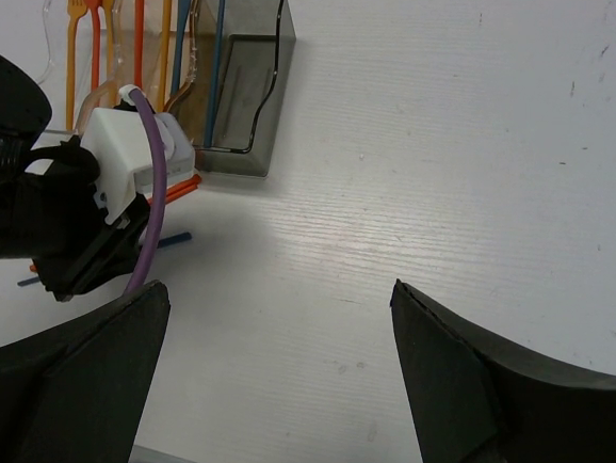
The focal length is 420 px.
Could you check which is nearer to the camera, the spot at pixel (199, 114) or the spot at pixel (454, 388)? spot at pixel (454, 388)
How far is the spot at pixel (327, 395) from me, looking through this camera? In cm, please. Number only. 33.0
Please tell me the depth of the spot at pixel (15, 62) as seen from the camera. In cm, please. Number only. 47.9
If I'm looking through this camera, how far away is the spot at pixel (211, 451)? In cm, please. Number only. 33.4
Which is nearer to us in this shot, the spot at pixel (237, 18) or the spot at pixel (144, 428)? spot at pixel (144, 428)
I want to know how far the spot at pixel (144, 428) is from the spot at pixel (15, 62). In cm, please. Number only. 43.7
